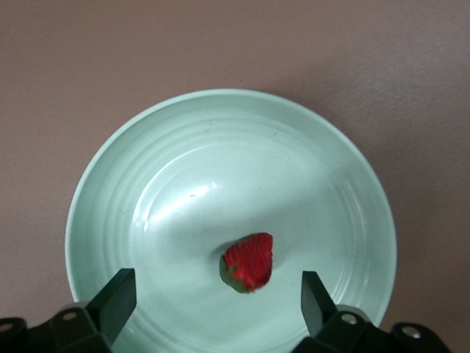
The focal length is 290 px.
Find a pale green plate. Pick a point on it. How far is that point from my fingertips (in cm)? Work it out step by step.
Where the fingertips would meet: pixel (219, 287), depth ≈ 16.4 cm
Pale green plate: pixel (220, 148), depth ≈ 18.5 cm
Forward = object depth - fingertip depth = 18.5 - 16.4 = 2.1 cm
Right of the fingertips ≈ 0.0 cm
Down from the fingertips ≈ -8.3 cm
Straight-line distance = √(forward² + right² + down²) = √(2.1² + 0.0² + (-8.3)²) = 8.6 cm
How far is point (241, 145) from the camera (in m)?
0.184
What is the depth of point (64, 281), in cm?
20.3
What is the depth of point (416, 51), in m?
0.180
